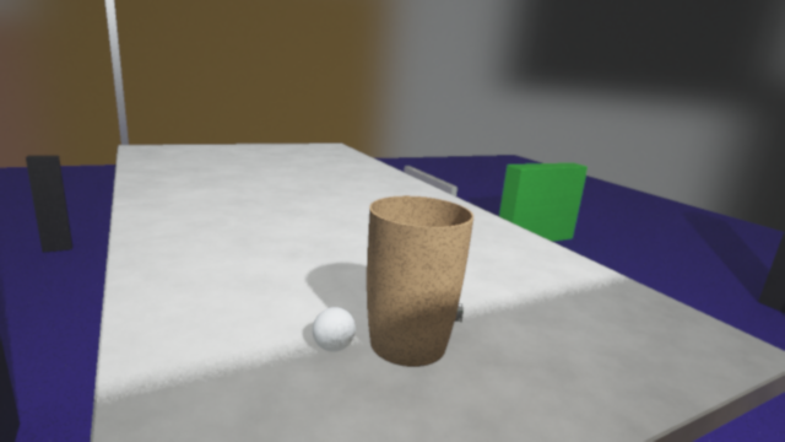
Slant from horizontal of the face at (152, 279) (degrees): 0°
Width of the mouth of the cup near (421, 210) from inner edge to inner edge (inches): 3.5 inches
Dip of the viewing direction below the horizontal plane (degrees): 19°
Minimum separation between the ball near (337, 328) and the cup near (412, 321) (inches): 0.5 inches
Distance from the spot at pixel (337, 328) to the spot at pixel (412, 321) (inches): 2.7 inches
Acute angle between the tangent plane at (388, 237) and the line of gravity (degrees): 0°
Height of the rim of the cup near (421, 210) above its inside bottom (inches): 5.2 inches
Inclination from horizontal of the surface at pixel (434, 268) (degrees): 89°
